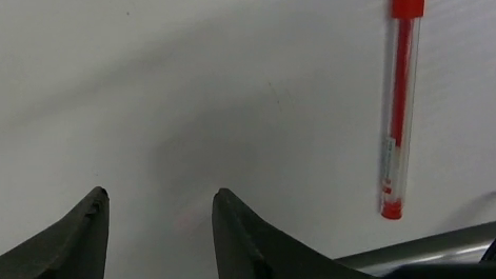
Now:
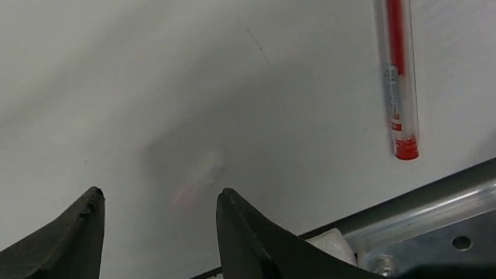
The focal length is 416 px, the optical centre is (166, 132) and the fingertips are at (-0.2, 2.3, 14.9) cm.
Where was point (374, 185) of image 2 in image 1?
[357, 237]
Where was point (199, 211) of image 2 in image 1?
[197, 236]
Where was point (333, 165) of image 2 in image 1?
[324, 213]
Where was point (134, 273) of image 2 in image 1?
out of view
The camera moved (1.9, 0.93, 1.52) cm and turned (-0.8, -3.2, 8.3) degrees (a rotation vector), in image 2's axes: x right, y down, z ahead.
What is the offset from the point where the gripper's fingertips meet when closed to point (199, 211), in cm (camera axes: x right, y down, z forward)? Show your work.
In image 1: (197, 236)
Lens distortion: small
Without the rotation = (197, 236) rotated by (0.8, 3.2, -8.3) degrees = (235, 223)
Shift in x = 235 - 199 = 36 px
Pixels from centre = 235 - 166 = 69 px
Depth = (focal length × move right - pixels from centre × move ahead) / shift = (416 × 1.9 - 69 × 1.52) / 36 = (790.4 - 104.88) / 36 = 685.52 / 36 = 19.0 cm
Right of the camera = (x - centre x) × depth / focal length = (199 - 166) × 19.0 / 416 = 1.5 cm
Down from the camera = (y - centre y) × depth / focal length = (211 - 132) × 19.0 / 416 = 3.6 cm
Offset = (right, down, depth) - fingertips = (1.5, 3.6, 19.0) - (-0.2, 2.3, 14.9) = (1.7, 1.3, 4.1) cm
Between the fingers? no
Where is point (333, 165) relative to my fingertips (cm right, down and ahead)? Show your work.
In image 1: (324, 213)
Lens distortion: small
Without the rotation = (324, 213) rotated by (0.8, 3.2, -8.3) degrees = (361, 183)
Shift in x = 361 - 333 = 28 px
Pixels from centre = 361 - 166 = 195 px
Depth = (focal length × move right - pixels from centre × move ahead) / shift = (416 × 1.9 - 195 × 1.52) / 28 = (790.4 - 296.4) / 28 = 494 / 28 = 17.6 cm
Right of the camera = (x - centre x) × depth / focal length = (333 - 166) × 17.6 / 416 = 7.1 cm
Down from the camera = (y - centre y) × depth / focal length = (165 - 132) × 17.6 / 416 = 1.4 cm
Offset = (right, down, depth) - fingertips = (7.1, 1.4, 17.6) - (-0.2, 2.3, 14.9) = (7.3, -0.9, 2.7) cm
Between the fingers? no
